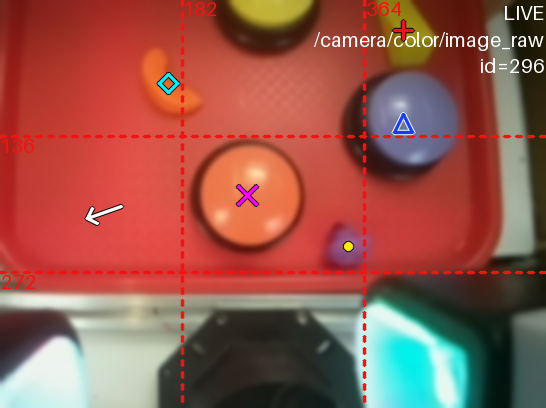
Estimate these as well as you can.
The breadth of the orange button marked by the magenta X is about 3 inches.
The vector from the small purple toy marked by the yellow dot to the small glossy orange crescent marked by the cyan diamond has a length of 8 inches.
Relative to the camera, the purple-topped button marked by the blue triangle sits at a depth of 11 inches.
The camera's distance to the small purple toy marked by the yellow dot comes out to 11 inches.
